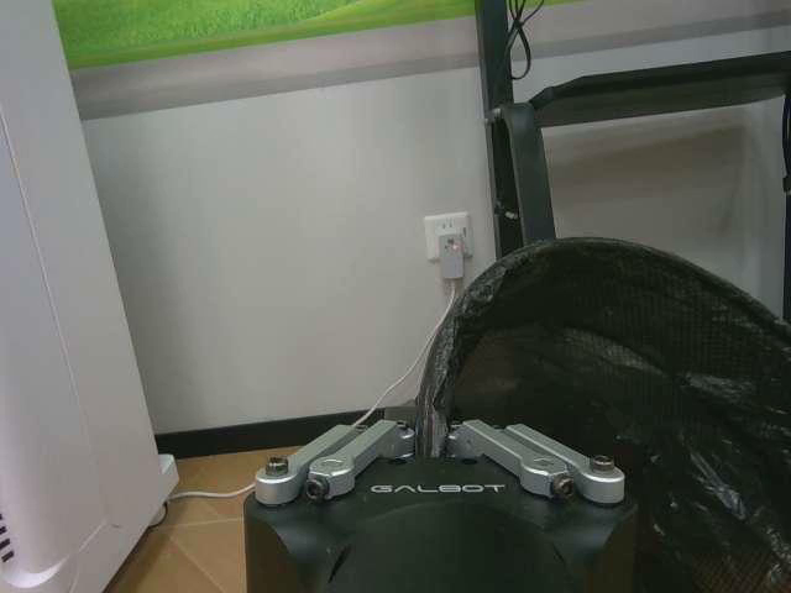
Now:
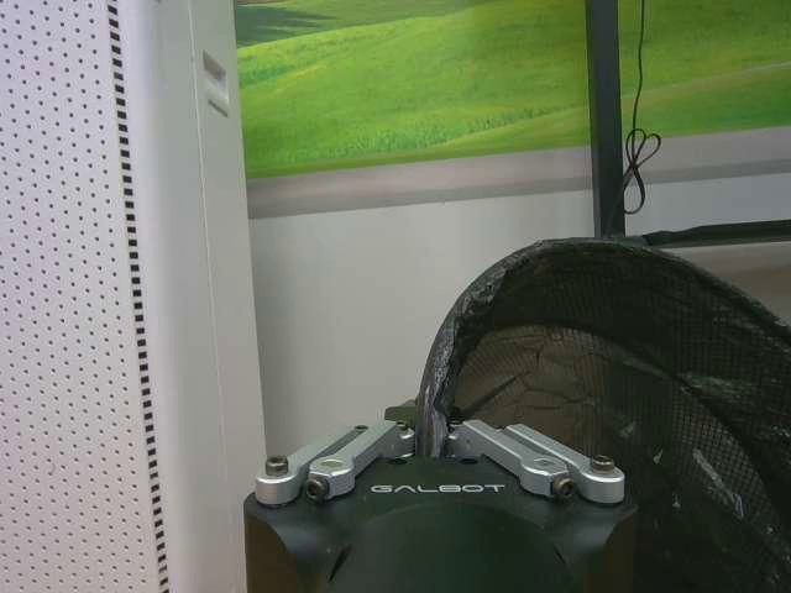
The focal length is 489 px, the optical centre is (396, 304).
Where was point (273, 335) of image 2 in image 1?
[146, 252]
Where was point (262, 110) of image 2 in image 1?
out of view
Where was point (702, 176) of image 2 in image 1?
[592, 47]
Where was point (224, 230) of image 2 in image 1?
[35, 106]
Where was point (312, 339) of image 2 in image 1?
[191, 253]
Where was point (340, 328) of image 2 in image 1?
[222, 237]
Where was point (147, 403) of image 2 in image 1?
out of view
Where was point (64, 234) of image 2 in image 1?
out of view
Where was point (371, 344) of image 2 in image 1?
[258, 252]
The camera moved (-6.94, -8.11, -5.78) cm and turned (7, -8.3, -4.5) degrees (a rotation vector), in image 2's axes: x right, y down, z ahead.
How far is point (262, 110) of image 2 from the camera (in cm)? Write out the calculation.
Same point in image 1: out of view, so can't triangulate
Depth ~ 101.6 cm
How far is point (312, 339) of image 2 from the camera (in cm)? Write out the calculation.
Same point in image 1: (191, 253)
Lens distortion: small
Without the rotation = (191, 253) rotated by (-7, 8.3, 4.5) degrees = (273, 302)
Parallax in x = 273 - 312 = -39 px
Pixels from centre = 273 - 396 = -123 px
Depth = (focal length * move right - pixels from centre * move ahead) / parallax = (489 * (-6.94) - (-123) * (-5.78)) / (-39) = (-3393.66 - 710.94) / (-39) = -4104.6 / (-39) = 105.2 cm
